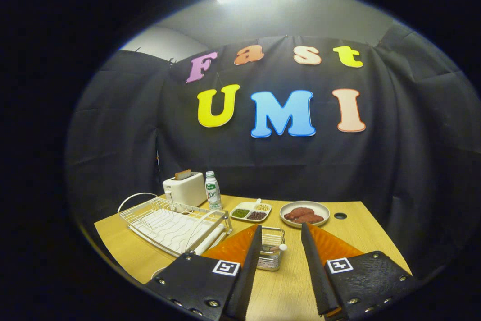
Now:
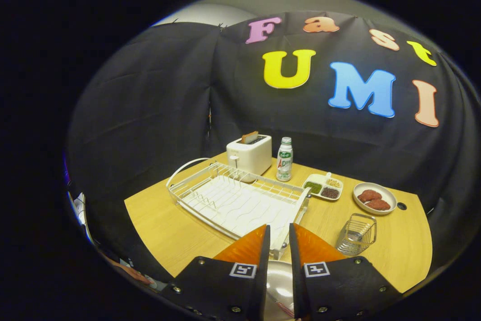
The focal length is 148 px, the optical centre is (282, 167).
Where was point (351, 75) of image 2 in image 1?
[270, 102]
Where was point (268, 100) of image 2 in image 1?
[202, 139]
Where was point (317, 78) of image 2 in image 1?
[241, 111]
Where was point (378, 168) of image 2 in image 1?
[312, 186]
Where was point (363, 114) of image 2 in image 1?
[285, 138]
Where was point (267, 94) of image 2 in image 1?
[201, 133]
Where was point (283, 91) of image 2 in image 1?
[213, 129]
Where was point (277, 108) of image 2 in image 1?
[209, 145]
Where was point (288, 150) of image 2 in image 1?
[213, 182]
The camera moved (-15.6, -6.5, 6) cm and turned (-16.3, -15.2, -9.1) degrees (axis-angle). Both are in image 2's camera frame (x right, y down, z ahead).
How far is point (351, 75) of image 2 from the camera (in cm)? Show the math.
Same point in image 1: (270, 102)
Lens distortion: too large to triangulate
Depth: about 54.9 cm
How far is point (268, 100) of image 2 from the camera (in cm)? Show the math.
Same point in image 1: (202, 139)
Lens distortion: too large to triangulate
Depth: about 78.0 cm
